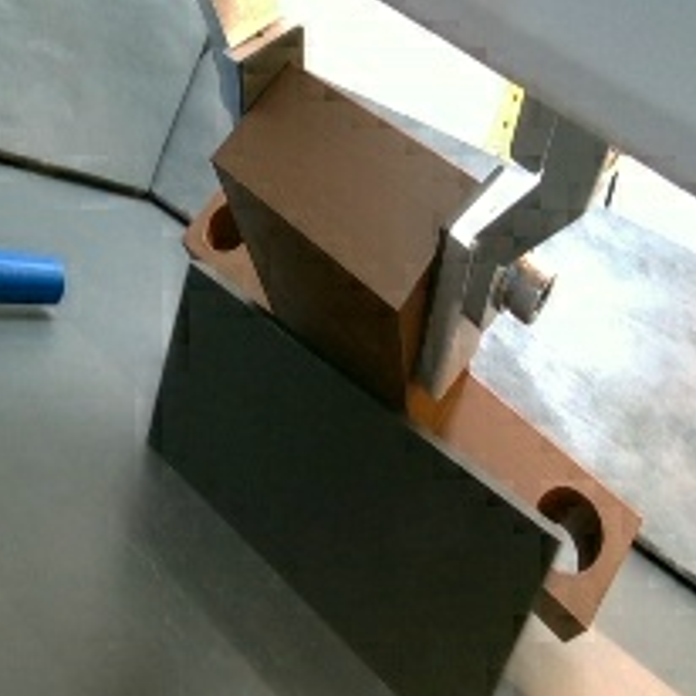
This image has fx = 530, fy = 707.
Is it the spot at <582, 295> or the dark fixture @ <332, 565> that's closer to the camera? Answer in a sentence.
In the comparison between the spot at <582, 295> and the dark fixture @ <332, 565>, the closer to the camera is the dark fixture @ <332, 565>.
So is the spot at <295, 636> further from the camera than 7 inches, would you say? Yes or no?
No.
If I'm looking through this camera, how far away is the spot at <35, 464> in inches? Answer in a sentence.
Looking through the camera, the spot at <35, 464> is about 5.4 inches away.
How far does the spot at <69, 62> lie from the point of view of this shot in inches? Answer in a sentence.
The spot at <69, 62> sits 16.8 inches from the camera.
